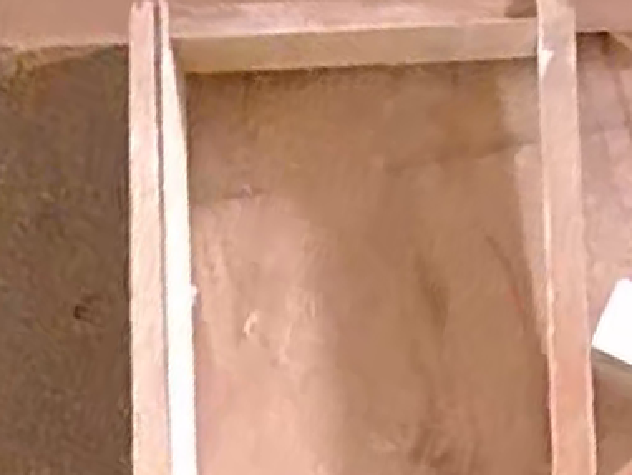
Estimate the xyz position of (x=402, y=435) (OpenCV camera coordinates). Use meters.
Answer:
(0.041, 0.094, 0.611)

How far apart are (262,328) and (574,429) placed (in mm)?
166

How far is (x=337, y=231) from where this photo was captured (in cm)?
65.8

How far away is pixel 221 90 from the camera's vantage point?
70.3 cm

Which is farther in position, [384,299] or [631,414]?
[384,299]

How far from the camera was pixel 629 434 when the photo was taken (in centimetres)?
58.0

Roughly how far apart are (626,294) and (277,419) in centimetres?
17.8

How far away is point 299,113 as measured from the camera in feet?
2.28

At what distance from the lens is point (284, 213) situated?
664 millimetres

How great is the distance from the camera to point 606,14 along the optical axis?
2.266 feet

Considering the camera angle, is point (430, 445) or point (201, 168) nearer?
point (430, 445)

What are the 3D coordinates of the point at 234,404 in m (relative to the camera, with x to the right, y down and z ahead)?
(-0.040, 0.082, 0.630)

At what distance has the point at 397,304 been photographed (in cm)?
63.9

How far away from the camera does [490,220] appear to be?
656 mm

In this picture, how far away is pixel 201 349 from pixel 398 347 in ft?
0.32

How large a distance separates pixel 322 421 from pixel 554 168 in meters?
0.17

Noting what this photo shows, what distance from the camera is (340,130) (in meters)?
0.69

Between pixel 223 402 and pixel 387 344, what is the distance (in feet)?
0.28

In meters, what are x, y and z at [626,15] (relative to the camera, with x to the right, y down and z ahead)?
(0.168, -0.120, 0.687)

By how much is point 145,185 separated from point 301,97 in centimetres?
12.6
